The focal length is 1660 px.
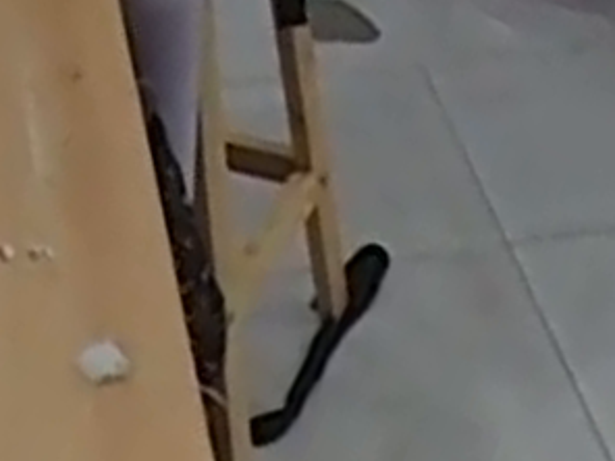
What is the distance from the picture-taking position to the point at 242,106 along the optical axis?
186.4 cm

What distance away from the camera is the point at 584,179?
6.525 ft

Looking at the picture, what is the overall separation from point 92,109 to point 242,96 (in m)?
1.119

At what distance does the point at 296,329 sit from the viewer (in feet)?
5.755

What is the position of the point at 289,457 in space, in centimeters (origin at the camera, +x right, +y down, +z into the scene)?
(-1.8, 22.7, 166.4)

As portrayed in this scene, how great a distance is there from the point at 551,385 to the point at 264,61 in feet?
1.526

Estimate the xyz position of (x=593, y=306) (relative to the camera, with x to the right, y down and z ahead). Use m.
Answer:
(0.309, 0.082, 1.809)

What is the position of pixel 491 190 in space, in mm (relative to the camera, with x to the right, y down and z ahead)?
(220, -49, 1993)

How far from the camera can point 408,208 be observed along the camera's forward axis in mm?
1944

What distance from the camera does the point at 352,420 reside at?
1.694m

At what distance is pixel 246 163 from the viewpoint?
1645mm

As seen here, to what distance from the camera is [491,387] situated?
1.714m

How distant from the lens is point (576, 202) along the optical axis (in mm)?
1961

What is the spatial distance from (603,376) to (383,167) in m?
0.392

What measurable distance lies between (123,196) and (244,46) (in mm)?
1141

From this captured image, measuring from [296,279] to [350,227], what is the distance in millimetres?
172

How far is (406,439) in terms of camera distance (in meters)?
1.659

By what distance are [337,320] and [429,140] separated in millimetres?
347
